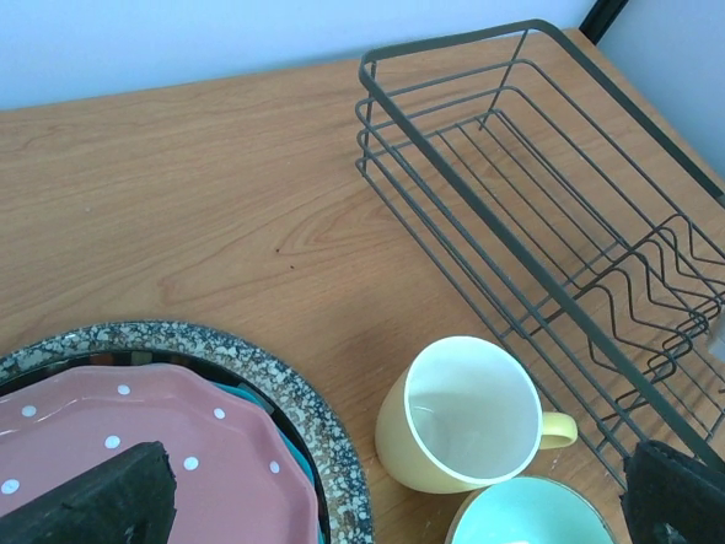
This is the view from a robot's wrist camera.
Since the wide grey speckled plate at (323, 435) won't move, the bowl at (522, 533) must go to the left in the image to meet it.
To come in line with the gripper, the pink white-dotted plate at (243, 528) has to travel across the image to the right.
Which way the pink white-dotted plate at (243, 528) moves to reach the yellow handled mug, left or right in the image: right.
